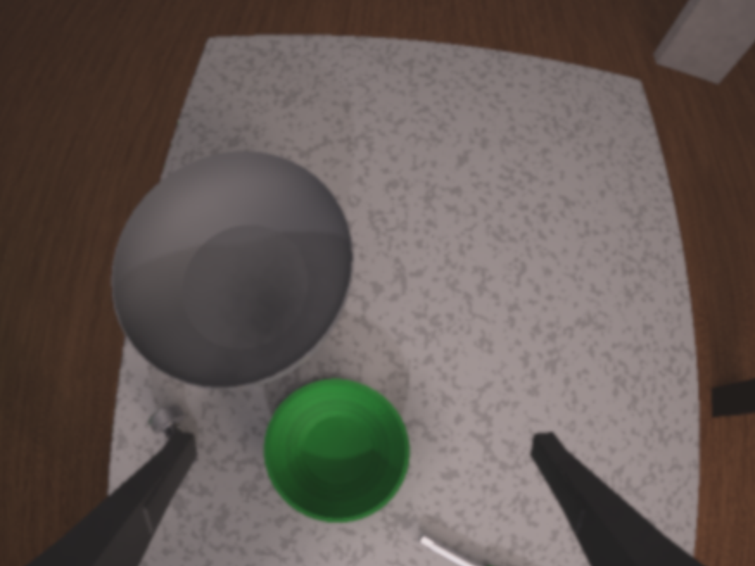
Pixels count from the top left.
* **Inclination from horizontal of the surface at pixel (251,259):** 0°
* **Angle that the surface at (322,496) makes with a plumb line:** 44°
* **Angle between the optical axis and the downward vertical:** 19°
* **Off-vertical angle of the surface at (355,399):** 41°
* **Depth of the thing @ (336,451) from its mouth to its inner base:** 27 mm
